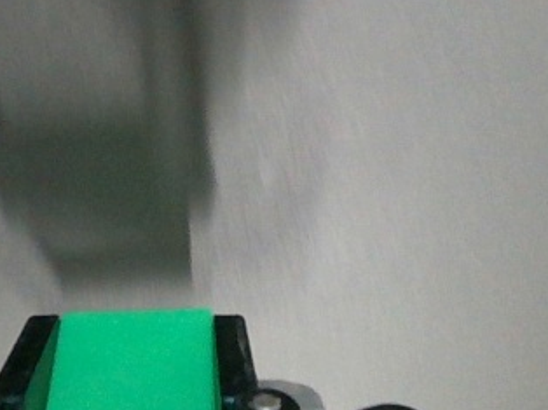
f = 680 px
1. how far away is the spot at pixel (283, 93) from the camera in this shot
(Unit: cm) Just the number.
14.7
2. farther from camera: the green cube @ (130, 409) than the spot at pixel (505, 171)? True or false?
false
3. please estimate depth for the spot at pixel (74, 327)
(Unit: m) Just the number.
0.142
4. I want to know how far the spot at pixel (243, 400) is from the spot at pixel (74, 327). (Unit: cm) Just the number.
4.1
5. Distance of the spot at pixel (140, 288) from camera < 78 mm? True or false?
false
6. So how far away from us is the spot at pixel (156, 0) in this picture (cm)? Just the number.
12.8
